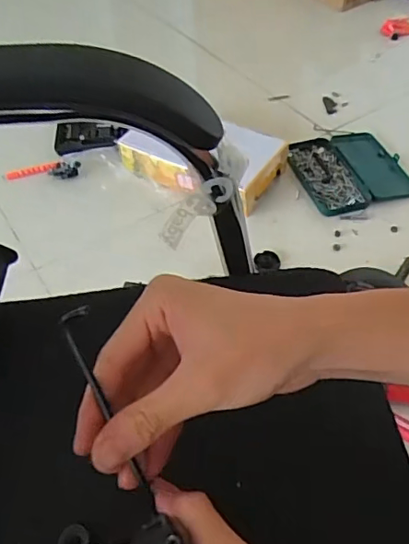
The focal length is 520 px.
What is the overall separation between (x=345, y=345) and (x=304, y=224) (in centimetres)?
87.1

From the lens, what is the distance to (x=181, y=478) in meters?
0.39

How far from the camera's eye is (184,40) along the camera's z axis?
5.470ft

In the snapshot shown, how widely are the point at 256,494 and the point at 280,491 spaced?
0.056 feet

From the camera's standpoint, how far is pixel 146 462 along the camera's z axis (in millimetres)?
274

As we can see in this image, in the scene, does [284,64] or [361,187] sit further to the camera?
[284,64]

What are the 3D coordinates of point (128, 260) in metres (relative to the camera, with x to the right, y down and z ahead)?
(-0.155, -0.023, 1.079)

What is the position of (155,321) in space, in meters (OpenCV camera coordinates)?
(-0.025, 0.025, 0.269)

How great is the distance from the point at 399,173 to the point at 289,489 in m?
1.00

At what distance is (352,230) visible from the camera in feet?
3.62

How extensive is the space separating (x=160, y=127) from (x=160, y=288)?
110 mm

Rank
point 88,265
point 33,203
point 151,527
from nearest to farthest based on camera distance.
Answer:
point 151,527
point 88,265
point 33,203

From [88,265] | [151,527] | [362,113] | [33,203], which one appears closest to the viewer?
[151,527]

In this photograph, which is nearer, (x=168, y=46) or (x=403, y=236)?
(x=403, y=236)

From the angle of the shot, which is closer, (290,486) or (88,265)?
(290,486)

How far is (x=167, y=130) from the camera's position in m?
0.33

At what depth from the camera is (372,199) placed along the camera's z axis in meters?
1.15

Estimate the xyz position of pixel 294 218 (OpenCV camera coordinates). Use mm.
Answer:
(193, -115, 1117)

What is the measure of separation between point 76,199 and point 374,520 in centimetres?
99.3

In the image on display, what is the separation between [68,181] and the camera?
1.20m

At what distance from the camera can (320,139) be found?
4.187 ft

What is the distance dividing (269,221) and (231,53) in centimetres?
85.3

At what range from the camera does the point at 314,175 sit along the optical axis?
1.20 metres
